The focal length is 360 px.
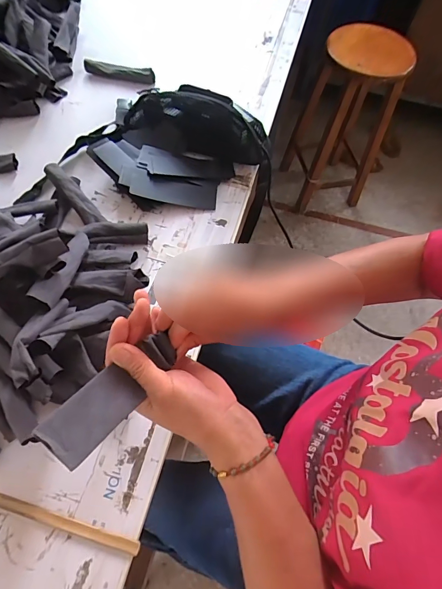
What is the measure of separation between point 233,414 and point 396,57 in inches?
51.06

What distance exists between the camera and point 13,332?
462mm

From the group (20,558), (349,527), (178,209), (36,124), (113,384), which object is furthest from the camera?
(36,124)

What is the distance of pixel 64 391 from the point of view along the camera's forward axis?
0.474 meters

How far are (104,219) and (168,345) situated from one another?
357 mm

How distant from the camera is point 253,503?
0.302 metres

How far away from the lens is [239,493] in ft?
1.007

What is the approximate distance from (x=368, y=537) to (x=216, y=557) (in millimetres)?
418

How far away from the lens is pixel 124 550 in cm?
41.2

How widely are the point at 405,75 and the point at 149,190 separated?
0.992 meters

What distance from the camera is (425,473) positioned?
0.787 ft

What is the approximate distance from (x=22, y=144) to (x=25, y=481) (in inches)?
24.71

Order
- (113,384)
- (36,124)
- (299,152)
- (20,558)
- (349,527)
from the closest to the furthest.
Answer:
1. (349,527)
2. (113,384)
3. (20,558)
4. (36,124)
5. (299,152)

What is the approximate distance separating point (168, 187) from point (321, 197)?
3.770ft

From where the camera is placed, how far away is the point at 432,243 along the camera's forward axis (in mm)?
408

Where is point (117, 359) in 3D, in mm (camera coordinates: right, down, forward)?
(-91, 57, 318)

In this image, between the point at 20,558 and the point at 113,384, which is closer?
the point at 113,384

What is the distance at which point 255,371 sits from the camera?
1.924 ft

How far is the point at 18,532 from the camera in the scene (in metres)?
0.417

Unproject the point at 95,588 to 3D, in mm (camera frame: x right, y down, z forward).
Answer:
(-138, 323, 398)

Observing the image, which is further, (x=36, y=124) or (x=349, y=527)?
(x=36, y=124)

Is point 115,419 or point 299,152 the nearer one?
point 115,419

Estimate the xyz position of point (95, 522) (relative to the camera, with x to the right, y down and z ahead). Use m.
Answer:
(-0.147, 0.268, 0.424)
